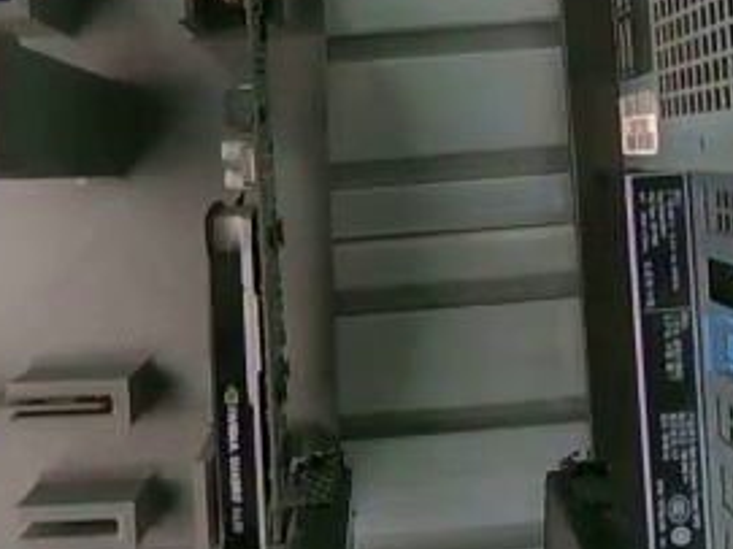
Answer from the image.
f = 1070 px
[INFO] lens-to-pixel (350, 104) distance (mm): 331
[INFO] pixel (655, 163) vs pixel (542, 104) farther: pixel (542, 104)
[INFO] pixel (601, 390) distance from lens (mm): 324
[INFO] measured distance pixel (601, 390) to pixel (236, 209) (mm): 132
[INFO] pixel (236, 209) distance from viewpoint (mm): 258
